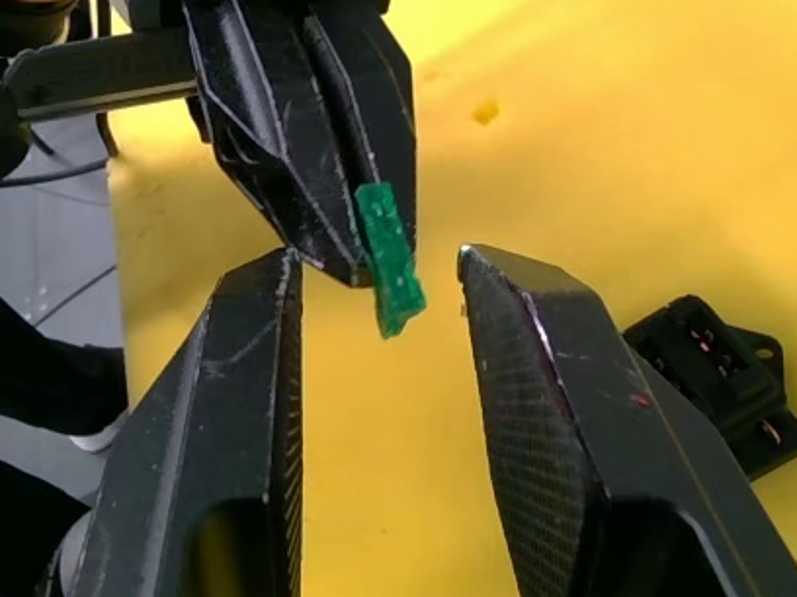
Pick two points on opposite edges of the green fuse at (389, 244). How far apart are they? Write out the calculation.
Actual size ≈ 2.1 cm
Opposite edges: (377, 183), (405, 327)
Size in pixels = √((405 − 377)² + (327 − 183)²) = 147 px
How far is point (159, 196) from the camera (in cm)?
38.1
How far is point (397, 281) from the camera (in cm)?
9.7
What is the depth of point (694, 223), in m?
0.242
